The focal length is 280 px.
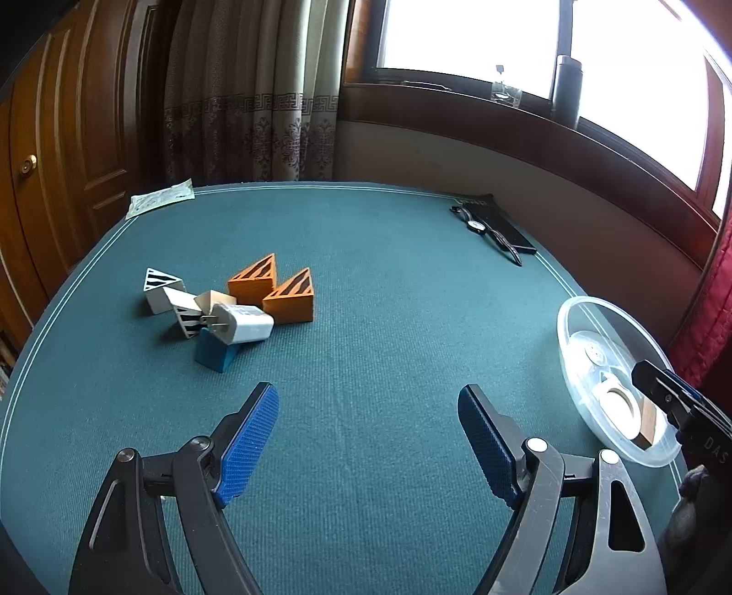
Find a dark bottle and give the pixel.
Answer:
[567, 87]

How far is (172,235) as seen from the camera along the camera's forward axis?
0.323 metres

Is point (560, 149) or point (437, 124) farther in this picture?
point (437, 124)

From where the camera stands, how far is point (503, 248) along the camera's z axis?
38.6 centimetres

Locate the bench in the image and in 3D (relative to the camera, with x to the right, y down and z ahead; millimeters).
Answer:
(389,321), at (21, 10, 249)

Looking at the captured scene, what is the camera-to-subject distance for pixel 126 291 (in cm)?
23.1

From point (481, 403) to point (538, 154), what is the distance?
0.604 metres

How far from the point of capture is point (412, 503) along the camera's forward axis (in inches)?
5.37

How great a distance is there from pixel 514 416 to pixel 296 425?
0.161 metres

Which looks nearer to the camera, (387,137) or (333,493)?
(333,493)

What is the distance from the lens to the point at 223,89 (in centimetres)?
53.4

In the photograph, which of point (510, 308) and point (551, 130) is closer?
point (510, 308)

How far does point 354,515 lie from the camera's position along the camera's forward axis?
5.05 inches

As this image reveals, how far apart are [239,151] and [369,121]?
387 mm

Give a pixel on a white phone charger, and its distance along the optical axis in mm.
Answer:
(243, 324), 180 mm

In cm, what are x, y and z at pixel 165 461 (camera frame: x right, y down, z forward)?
(-6.1, 4.6, 6.0)

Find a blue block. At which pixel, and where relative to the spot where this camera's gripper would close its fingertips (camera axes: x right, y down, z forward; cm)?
(215, 353), offset (-11.1, -0.3, 5.5)

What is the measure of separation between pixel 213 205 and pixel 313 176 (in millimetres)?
395

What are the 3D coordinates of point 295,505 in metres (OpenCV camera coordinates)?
(-0.040, 0.111, 0.128)

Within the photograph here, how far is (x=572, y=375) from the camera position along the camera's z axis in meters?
0.179

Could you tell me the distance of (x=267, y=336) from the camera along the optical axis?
0.213 meters
